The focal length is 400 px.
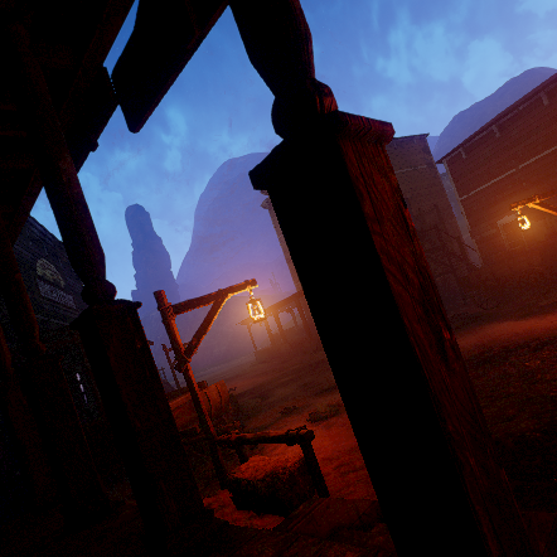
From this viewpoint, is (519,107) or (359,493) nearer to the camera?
(359,493)

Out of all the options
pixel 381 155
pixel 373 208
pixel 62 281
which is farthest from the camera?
pixel 62 281

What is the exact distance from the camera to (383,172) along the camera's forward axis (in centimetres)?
122

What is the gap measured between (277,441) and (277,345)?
24211 mm

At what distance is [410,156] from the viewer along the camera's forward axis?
2657 centimetres

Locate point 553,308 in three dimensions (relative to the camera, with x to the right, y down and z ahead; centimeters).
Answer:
(807, 89, 1124)

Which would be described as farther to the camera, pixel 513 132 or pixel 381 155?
pixel 513 132

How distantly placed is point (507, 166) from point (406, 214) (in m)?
18.5

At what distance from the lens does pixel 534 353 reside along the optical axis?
7530mm

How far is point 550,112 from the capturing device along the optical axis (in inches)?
580

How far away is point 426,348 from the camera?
3.52ft

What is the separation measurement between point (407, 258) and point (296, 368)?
745 inches

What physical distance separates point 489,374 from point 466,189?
45.0 ft

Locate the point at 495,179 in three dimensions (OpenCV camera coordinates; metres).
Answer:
(9.45, -4.22, 17.18)

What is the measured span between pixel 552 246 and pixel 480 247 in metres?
3.31

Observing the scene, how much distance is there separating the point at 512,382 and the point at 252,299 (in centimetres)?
455

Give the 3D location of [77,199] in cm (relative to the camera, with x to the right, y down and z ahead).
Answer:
(-130, -50, 277)

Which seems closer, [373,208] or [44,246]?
[373,208]

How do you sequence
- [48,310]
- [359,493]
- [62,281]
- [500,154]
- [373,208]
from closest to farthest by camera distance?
1. [373,208]
2. [359,493]
3. [48,310]
4. [500,154]
5. [62,281]

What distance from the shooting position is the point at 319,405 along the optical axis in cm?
847

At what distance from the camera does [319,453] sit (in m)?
6.38

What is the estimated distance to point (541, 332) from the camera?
899cm

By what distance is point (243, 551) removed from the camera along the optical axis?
226 cm
